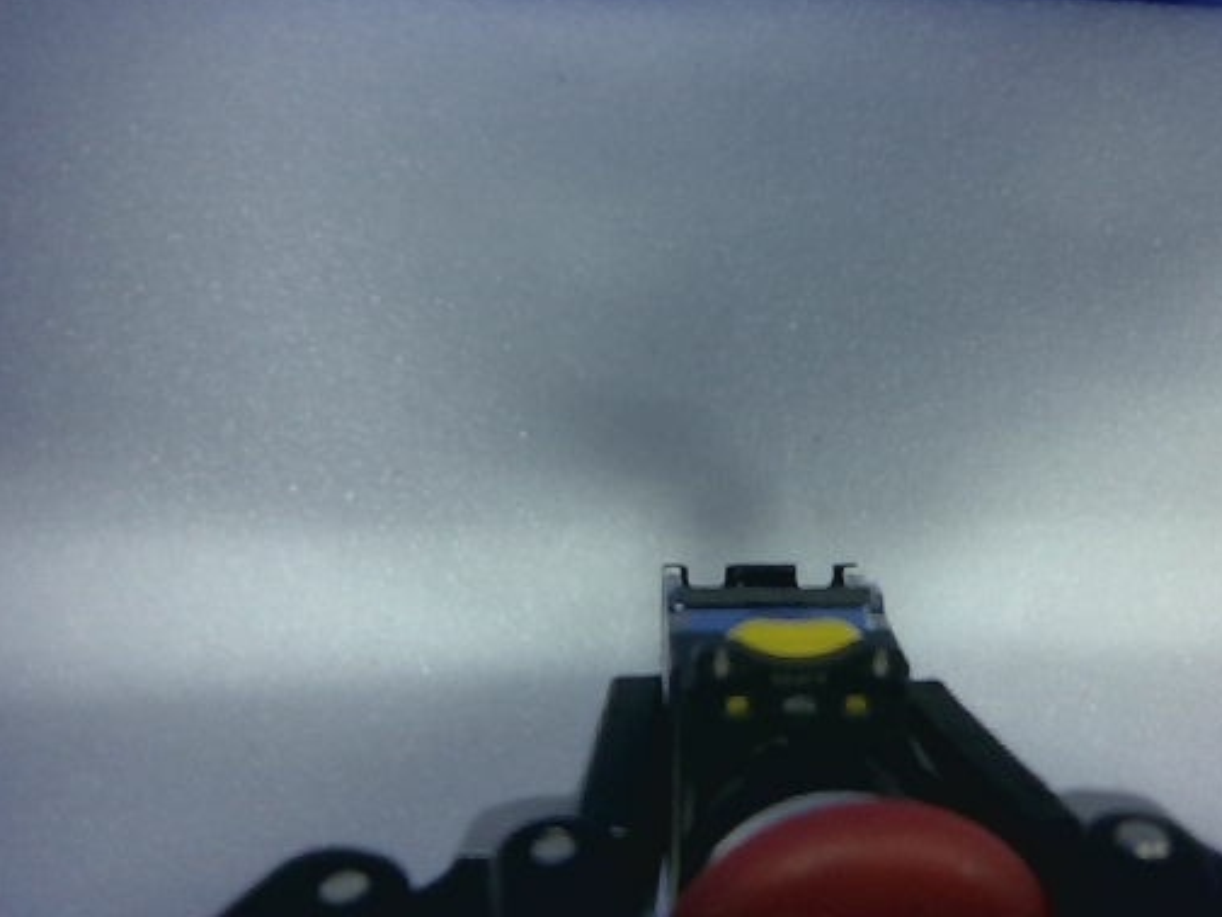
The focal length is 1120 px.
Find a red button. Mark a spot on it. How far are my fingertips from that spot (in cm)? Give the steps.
Where the fingertips would meet: pixel (781, 749), depth ≈ 16.0 cm
Red button: pixel (852, 857), depth ≈ 10.1 cm
Ahead = object depth − fingertip depth = 10.1 − 16.0 = -5.9 cm
Right of the fingertips ≈ 0.2 cm
Down from the fingertips ≈ -1.2 cm
Distance = √(ahead² + right² + down²) = √((-5.9)² + 0.2² + (-1.2)²) = 6.0 cm
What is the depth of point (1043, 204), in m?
0.183
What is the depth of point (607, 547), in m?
0.178
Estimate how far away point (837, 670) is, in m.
0.136
